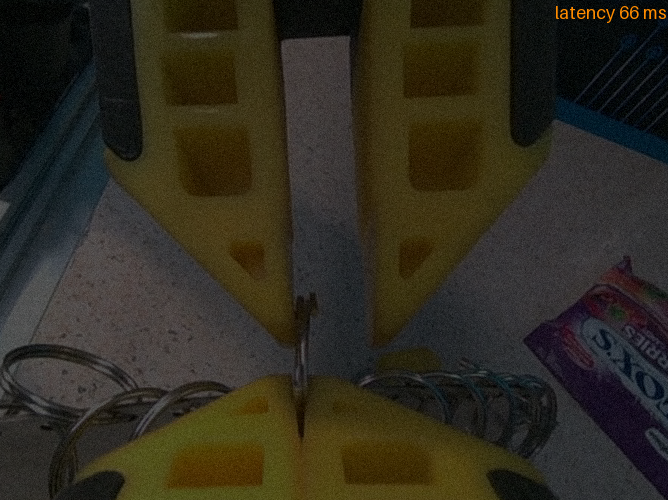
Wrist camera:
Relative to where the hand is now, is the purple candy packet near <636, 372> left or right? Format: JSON {"result": "right"}
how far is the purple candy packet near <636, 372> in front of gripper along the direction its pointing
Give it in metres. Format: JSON {"result_m": 0.242}
